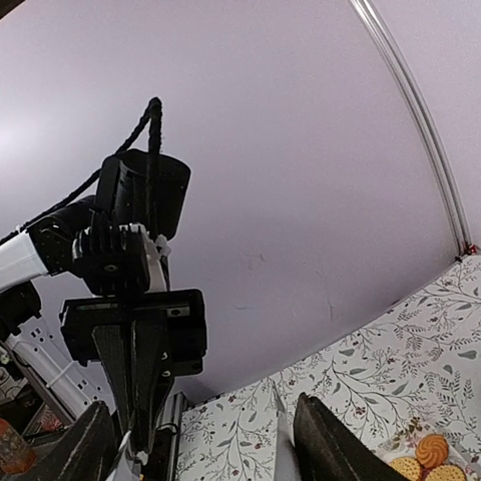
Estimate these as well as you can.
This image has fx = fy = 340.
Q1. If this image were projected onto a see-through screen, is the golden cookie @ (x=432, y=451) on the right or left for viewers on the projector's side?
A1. right

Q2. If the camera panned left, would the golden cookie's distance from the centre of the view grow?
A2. yes

